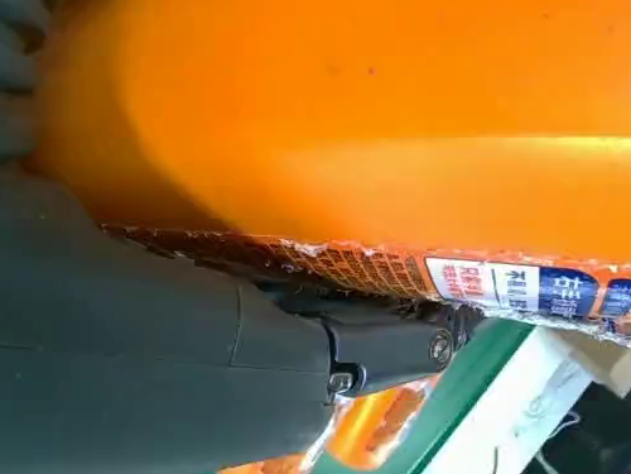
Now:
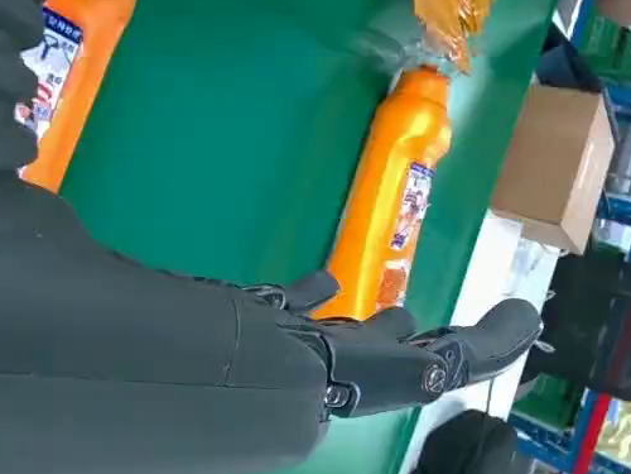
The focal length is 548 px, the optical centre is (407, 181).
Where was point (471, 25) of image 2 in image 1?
hidden
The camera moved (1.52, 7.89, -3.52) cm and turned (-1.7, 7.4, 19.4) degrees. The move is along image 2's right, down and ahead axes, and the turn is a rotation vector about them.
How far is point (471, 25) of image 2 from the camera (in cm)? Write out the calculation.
Match in image 1: hidden, so can't triangulate
Depth ≈ 63.7 cm
